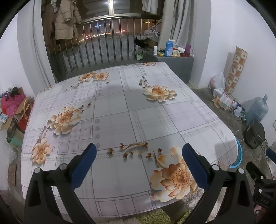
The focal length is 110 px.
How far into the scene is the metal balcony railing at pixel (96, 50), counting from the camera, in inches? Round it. Depth: 73 in.
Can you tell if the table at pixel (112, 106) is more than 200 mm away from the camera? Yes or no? yes
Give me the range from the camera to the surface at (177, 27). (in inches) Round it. I'd say 39 in.
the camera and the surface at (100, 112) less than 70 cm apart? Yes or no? yes
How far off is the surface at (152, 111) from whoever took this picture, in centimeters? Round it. 29 cm from the camera.
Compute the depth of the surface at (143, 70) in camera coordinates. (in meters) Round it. About 0.47 m.
